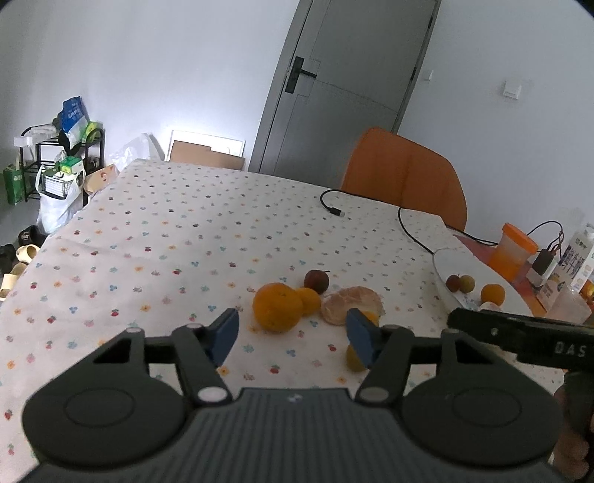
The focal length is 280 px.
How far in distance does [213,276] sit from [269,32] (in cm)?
161.4

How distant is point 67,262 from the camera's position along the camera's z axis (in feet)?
0.638

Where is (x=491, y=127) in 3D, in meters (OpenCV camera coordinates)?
(0.905, -0.558, 0.944)

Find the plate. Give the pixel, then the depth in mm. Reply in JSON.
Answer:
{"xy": [479, 275], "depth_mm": 386}

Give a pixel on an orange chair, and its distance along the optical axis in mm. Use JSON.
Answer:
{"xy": [405, 174], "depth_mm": 801}

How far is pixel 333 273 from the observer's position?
31.2cm

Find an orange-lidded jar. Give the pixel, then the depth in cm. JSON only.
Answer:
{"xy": [512, 251], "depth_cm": 45.7}

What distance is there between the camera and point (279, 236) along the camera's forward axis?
1.126 feet

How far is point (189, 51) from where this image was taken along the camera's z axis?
3.994 feet

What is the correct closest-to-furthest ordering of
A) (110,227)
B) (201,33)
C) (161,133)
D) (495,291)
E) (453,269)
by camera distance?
(110,227)
(495,291)
(453,269)
(201,33)
(161,133)

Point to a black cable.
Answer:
[335, 211]

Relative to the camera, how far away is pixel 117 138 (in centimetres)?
139.9

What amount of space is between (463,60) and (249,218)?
1575 millimetres

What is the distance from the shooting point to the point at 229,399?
58 mm

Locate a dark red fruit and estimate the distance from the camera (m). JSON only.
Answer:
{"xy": [316, 280], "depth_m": 0.268}

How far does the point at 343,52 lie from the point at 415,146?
102.2 cm

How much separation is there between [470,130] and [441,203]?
640mm

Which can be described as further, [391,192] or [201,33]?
[201,33]

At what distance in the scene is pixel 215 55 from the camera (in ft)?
4.148

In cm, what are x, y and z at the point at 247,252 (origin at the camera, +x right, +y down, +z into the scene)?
(-5.1, 0.5, 29.8)

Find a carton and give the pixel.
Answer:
[573, 263]

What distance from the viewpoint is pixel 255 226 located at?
34.8 cm

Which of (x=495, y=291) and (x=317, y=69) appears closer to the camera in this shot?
(x=495, y=291)
